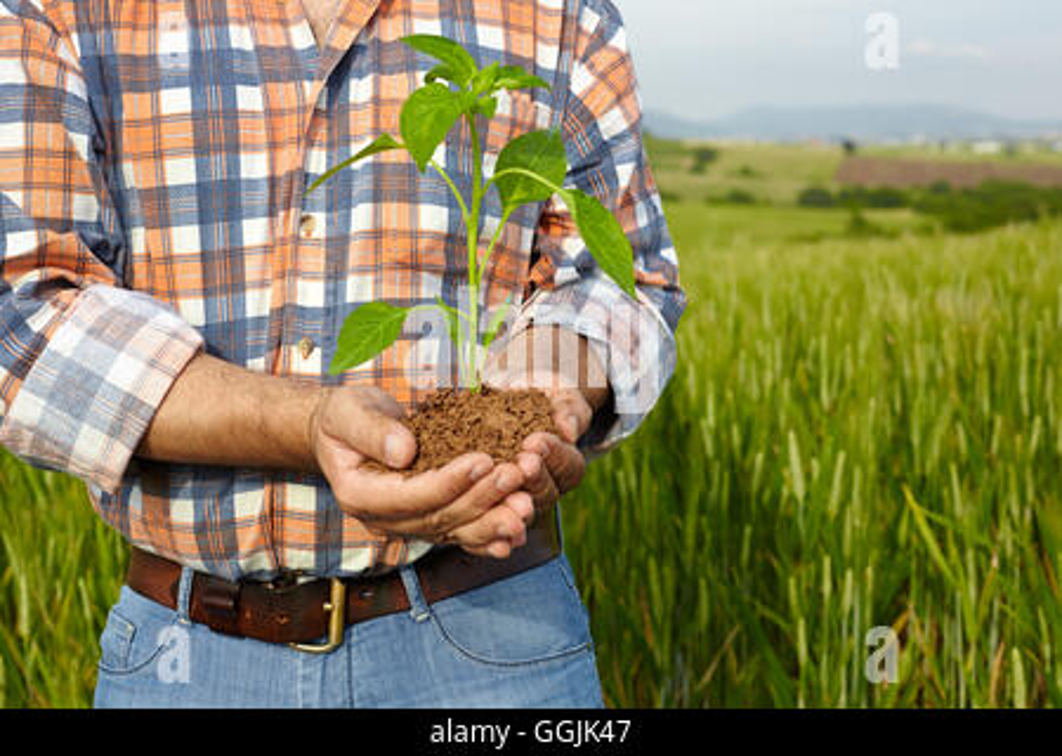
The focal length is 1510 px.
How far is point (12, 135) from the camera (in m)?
1.011
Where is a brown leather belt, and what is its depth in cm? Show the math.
Pixel: (319, 594)
Endpoints: (135, 589), (555, 556)
Size in the image = √((555 − 135)² + (589 − 556)²) = 421 px
Real size ≈ 31.3 cm
Depth = focal length × real size / size in the image = 1510 × 31.3 / 421 = 112.3 cm
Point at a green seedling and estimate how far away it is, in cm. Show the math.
Pixel: (508, 178)
Endpoints: (470, 386), (499, 64)
Size in the image = √((499 − 470)² + (386 − 64)²) = 323 px
Real size ≈ 20.5 cm
Depth = focal length × real size / size in the image = 1510 × 20.5 / 323 = 95.8 cm
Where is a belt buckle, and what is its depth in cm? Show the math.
Pixel: (333, 622)
Endpoints: (317, 653), (345, 584)
Size in the image = √((345 − 317)² + (653 − 584)²) = 74 px
Real size ≈ 5.5 cm
Depth = focal length × real size / size in the image = 1510 × 5.5 / 74 = 112.2 cm
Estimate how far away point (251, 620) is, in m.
1.123
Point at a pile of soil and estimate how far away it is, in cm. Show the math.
Pixel: (477, 424)
Endpoints: (416, 438), (551, 409)
Size in the image = √((551 − 416)² + (438 − 409)²) = 138 px
Real size ≈ 9.0 cm
Depth = focal length × real size / size in the image = 1510 × 9.0 / 138 = 98.5 cm
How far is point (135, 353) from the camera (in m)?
1.024
